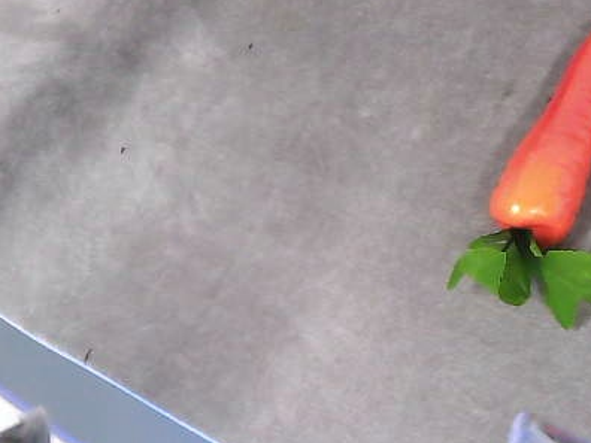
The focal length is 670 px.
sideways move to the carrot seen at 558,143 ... Right by 13.8 cm.
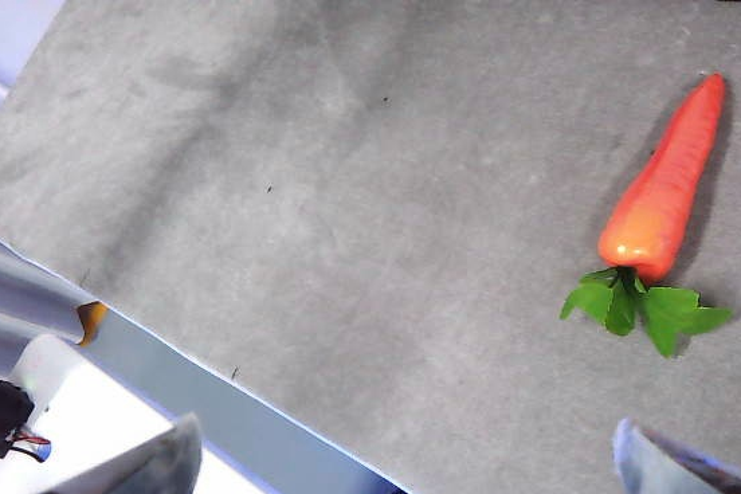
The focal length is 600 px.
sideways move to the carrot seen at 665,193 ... Right by 14.3 cm.
